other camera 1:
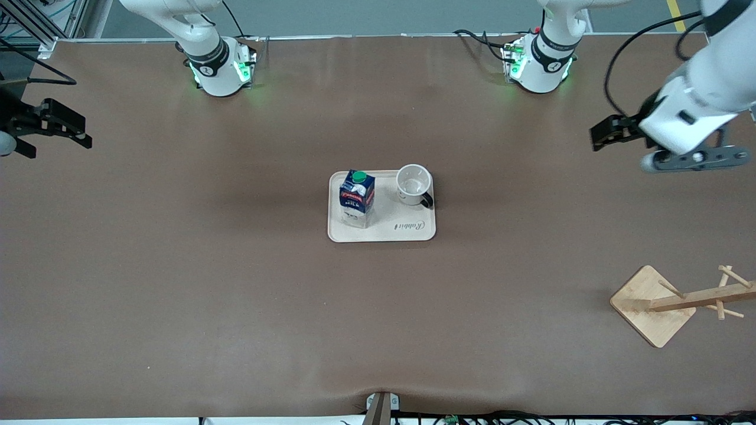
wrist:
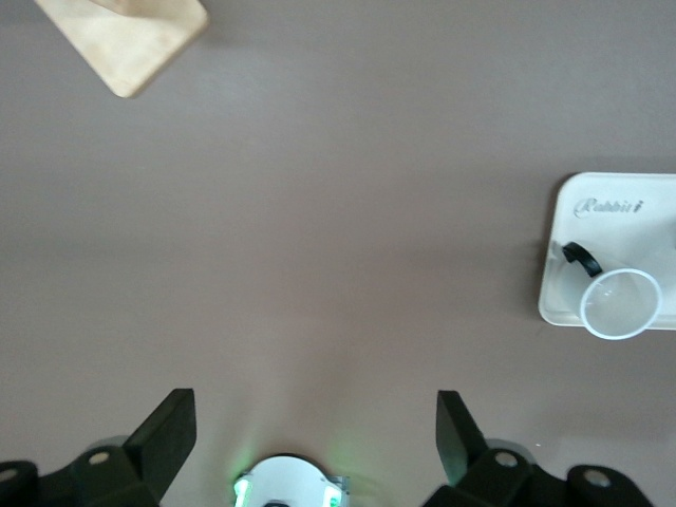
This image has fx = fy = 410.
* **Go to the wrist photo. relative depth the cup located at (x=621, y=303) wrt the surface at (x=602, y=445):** -4in
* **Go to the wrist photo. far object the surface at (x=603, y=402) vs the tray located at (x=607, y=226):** The surface at (x=603, y=402)
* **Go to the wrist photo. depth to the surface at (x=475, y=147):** 21in
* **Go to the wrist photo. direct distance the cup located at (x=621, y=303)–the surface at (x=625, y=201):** 6in
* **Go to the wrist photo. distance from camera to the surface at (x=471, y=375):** 25in
